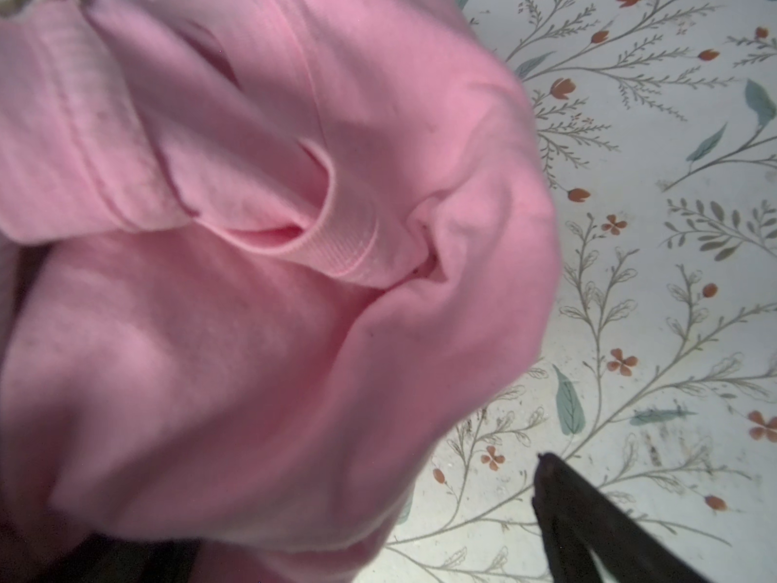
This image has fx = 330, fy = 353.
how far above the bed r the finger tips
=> 118 millimetres
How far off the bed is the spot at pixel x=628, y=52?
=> 0 millimetres
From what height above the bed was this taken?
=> 216 millimetres
